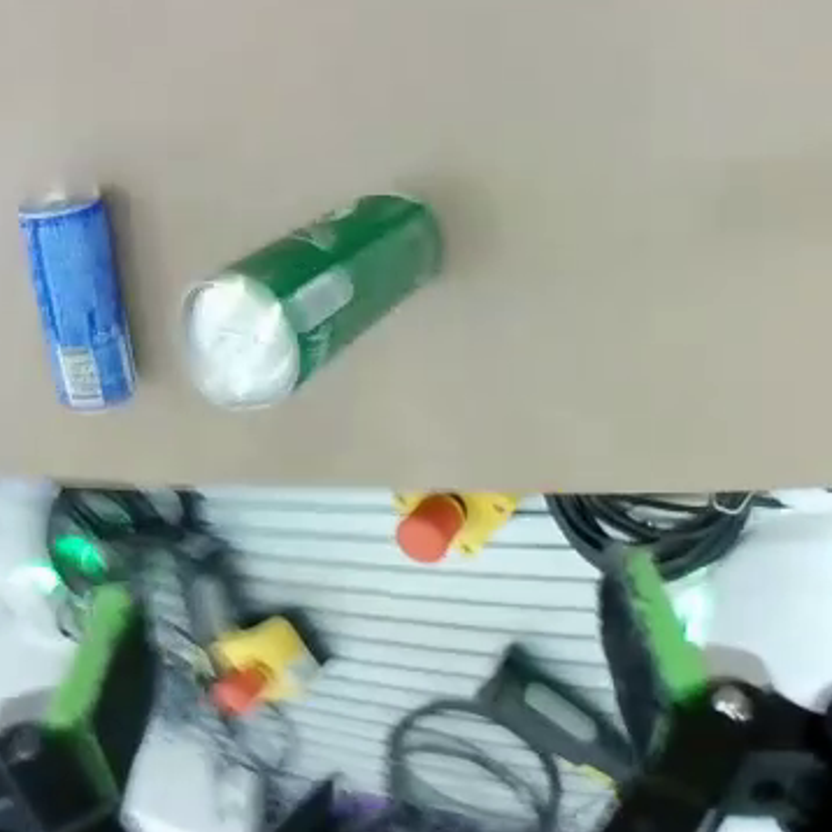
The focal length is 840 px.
**Please work out how wide the green can located at 284,307 is.**
Around 4.7 cm

**Let me know the depth of the green can located at 284,307.**
Around 28.2 cm

